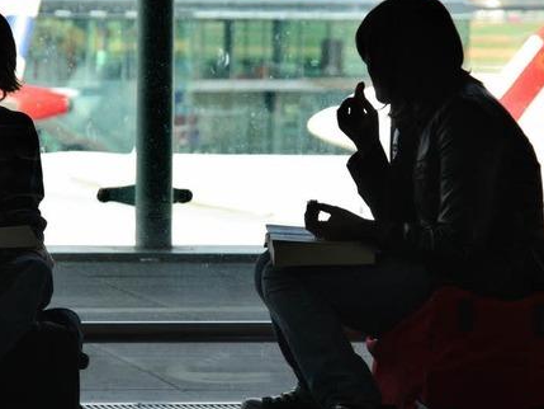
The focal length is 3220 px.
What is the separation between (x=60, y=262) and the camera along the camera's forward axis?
37.4 feet

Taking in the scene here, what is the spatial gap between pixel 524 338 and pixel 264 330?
13.1ft

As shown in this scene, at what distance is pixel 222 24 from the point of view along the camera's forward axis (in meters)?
11.3

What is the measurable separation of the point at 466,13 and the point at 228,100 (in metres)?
0.90

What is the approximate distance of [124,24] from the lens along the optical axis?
36.7ft

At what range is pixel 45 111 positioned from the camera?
11242 millimetres

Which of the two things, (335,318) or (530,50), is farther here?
(530,50)

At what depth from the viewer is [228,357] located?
1017 centimetres

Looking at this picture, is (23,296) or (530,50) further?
(530,50)

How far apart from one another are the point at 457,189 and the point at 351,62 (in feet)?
15.6

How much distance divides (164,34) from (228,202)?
707mm

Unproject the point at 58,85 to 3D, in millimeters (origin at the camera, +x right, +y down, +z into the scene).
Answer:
(-744, -414, 11220)

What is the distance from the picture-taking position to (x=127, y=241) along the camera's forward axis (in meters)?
11.2

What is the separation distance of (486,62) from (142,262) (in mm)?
1430

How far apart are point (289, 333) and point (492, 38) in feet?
15.8

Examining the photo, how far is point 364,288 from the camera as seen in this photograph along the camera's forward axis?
272 inches

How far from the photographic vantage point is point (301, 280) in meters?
6.96

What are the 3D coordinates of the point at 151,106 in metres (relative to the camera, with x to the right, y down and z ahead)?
(-0.42, -0.34, 11.25)

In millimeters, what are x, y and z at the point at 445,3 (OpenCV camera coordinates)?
(617, -714, 11441)

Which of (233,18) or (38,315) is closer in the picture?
(38,315)

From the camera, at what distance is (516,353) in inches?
269
